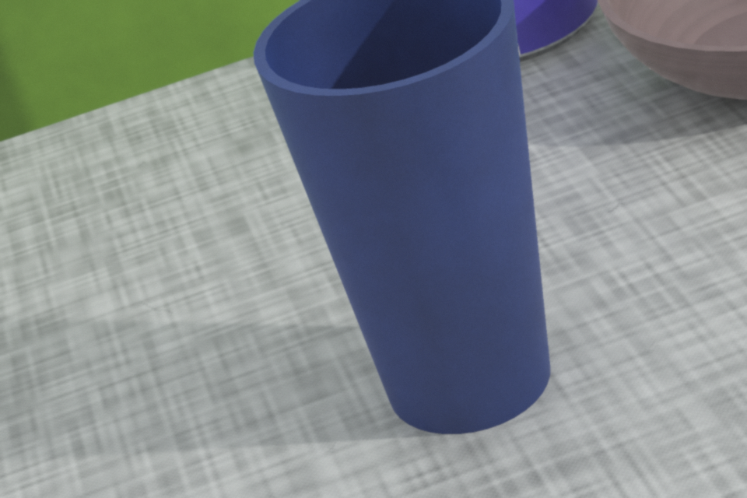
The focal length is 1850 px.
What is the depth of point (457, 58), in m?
0.435
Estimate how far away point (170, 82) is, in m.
0.935
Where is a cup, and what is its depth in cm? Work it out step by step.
Position in the image: (421, 194)
Endpoints: (318, 223), (533, 201)
Size in pixels = √((533 - 318)² + (223 - 201)²) = 216 px
Physical size ≈ 5.5 cm
Distance = focal length · physical size / size in pixels = 1850 · 5.5 / 216 = 47.1 cm
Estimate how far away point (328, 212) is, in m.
0.465
